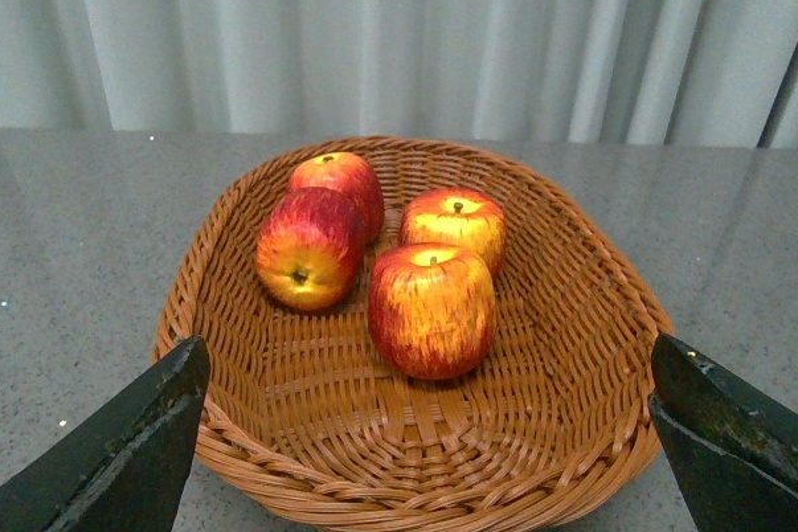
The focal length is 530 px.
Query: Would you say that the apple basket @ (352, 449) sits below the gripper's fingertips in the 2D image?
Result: Yes.
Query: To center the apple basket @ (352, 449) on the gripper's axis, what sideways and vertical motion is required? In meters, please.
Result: 0.019 m left, 0.141 m down.
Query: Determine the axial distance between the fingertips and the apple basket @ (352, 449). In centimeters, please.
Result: 8.5 cm.
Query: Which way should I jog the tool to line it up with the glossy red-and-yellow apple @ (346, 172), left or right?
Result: Left.
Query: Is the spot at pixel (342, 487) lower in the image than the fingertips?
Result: Yes.
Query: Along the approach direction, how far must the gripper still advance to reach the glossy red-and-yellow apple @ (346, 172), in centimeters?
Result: 25.9 cm.
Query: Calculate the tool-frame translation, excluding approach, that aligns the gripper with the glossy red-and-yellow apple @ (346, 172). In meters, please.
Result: 0.028 m left, 0.077 m down.
